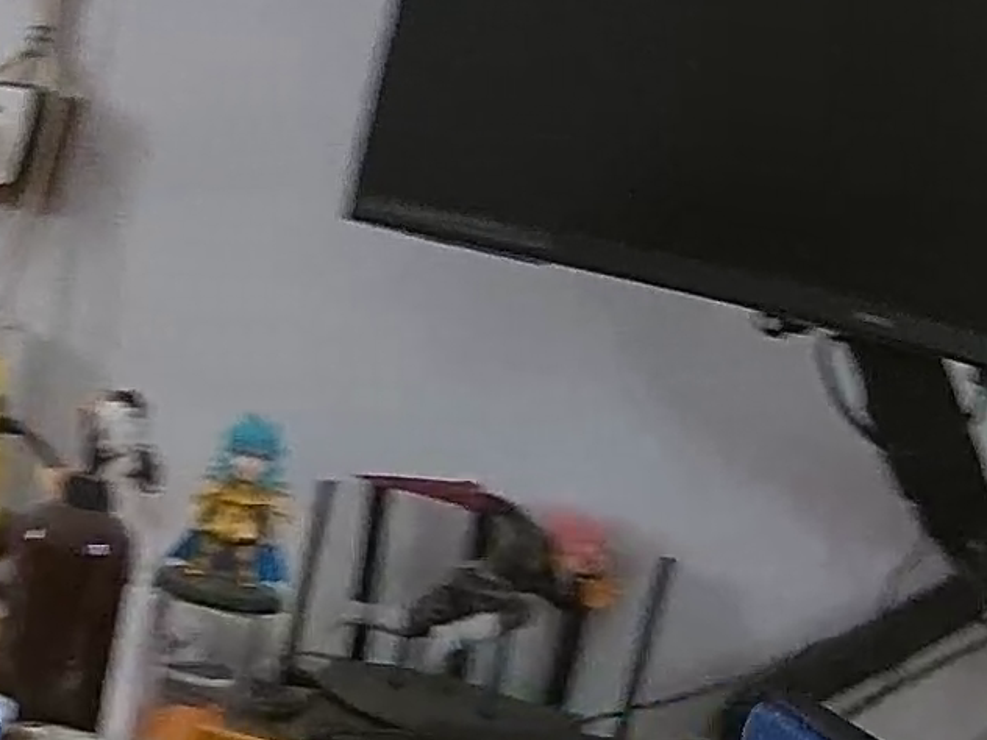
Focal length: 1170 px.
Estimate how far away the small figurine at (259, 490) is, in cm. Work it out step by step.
Actual size: about 8.7 cm
Opposite edges: (220, 583), (282, 439)
Size in the image = sqrt((282 - 220)^2 + (583 - 439)^2) = 157 px
Depth = focal length * actual size / size in the image = 1170 * 8.7 / 157 = 64.8 cm
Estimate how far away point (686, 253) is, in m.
0.598
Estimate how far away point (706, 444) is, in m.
0.839
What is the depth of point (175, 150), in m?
0.895
